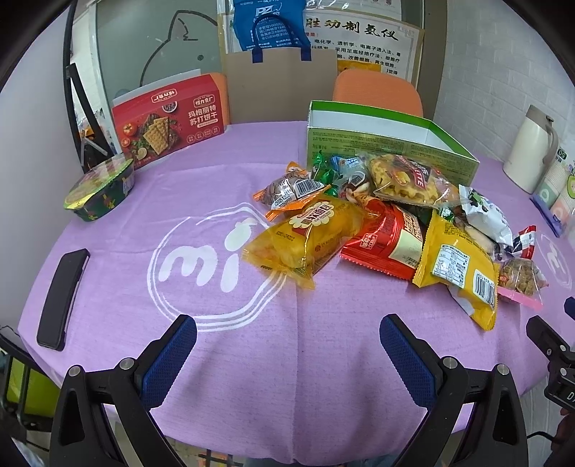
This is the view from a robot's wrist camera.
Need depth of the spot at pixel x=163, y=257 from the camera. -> 20.4 cm
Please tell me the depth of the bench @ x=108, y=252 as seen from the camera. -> 21.1 cm
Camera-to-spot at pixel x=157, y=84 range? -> 30.7 cm
